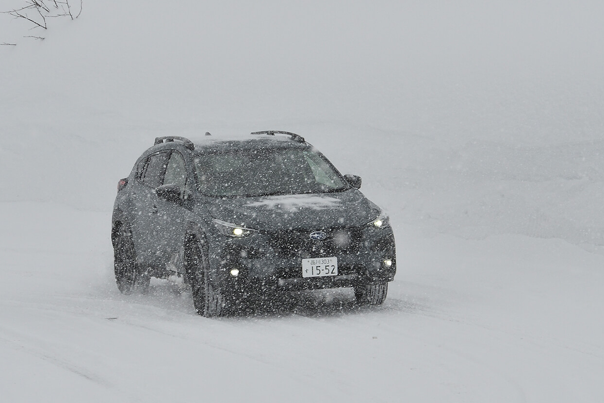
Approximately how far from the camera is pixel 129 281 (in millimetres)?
23183

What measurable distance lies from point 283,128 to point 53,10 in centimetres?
1750

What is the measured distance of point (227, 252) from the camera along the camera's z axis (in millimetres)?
18191

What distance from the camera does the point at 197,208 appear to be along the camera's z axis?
19367 millimetres

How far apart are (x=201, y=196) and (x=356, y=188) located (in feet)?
7.20

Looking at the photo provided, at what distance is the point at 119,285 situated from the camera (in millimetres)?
23591

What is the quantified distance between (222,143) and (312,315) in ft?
10.4

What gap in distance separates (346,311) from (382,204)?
13143 millimetres

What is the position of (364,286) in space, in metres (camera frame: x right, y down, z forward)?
(0.58, 0.80, 19.35)

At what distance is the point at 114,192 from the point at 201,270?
18.5m

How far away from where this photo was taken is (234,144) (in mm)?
21478

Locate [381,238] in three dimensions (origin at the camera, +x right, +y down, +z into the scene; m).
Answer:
(0.73, 0.34, 18.92)

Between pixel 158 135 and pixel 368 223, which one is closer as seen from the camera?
pixel 368 223

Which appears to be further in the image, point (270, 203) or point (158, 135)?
point (158, 135)

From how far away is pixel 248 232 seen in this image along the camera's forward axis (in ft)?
60.0

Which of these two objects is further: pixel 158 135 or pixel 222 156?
pixel 158 135

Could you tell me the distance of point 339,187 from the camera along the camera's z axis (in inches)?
819

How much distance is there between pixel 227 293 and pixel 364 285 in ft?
4.59

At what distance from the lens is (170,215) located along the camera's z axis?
67.6ft

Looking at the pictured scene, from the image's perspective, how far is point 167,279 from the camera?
21.5m

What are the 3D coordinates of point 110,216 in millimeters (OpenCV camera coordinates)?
(-3284, 262, 35307)
